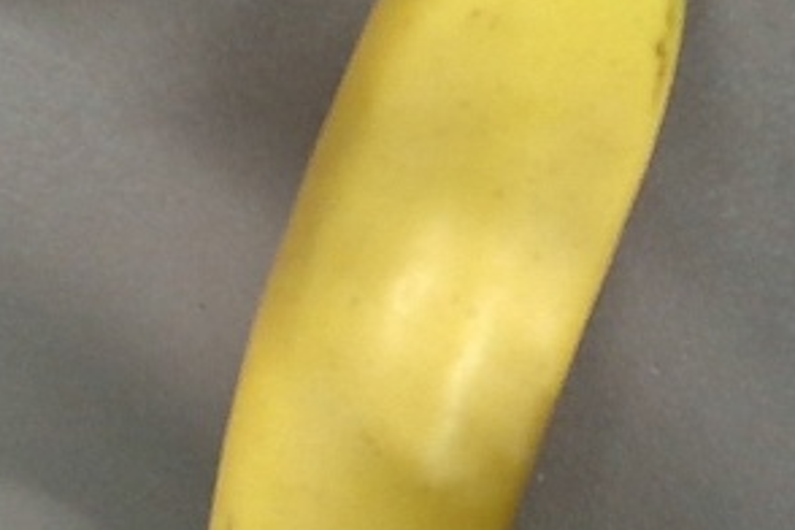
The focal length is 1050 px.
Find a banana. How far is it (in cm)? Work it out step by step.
Position in the image: (488, 139)
Endpoints: (260, 310), (556, 396)
Apparent size = sqrt((556 - 260)^2 + (396 - 310)^2) = 308 px
Physical size: about 3.4 cm
Depth = focal length * physical size / apparent size = 1050 * 3.4 / 308 = 11.6 cm
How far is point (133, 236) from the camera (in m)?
0.153
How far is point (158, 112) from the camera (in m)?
0.146
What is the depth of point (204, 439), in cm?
16.5
